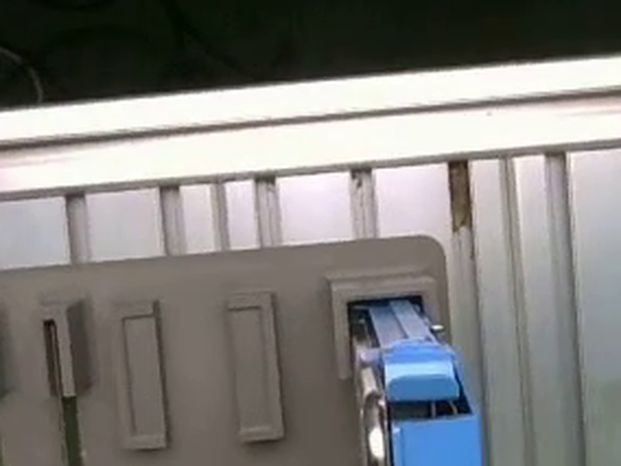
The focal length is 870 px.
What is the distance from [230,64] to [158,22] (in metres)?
0.116

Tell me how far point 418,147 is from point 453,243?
1.69 inches

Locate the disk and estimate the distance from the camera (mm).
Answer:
(420, 438), 201 mm

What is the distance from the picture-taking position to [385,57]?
3.886ft

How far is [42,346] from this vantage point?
333 mm

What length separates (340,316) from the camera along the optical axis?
31.8 centimetres

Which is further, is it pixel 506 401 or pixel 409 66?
pixel 409 66

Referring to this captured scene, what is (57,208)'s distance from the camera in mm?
360

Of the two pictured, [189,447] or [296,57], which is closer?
[189,447]

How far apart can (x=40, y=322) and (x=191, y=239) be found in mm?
69

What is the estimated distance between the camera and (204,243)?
358mm

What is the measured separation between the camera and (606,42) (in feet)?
3.860

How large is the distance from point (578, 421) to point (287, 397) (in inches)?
4.82

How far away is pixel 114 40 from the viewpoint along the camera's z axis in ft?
3.927

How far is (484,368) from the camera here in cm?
36.1

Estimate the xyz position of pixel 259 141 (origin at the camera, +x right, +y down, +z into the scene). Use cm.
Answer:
(-2.1, -3.8, 35.8)

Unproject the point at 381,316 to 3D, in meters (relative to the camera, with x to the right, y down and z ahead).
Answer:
(0.024, 0.028, 0.292)
